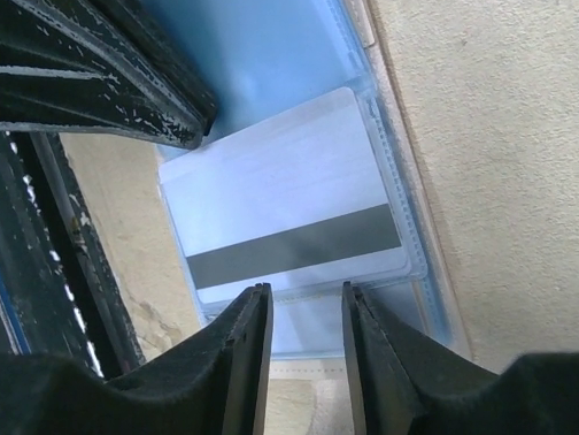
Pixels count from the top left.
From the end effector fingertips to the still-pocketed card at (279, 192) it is 3 cm.
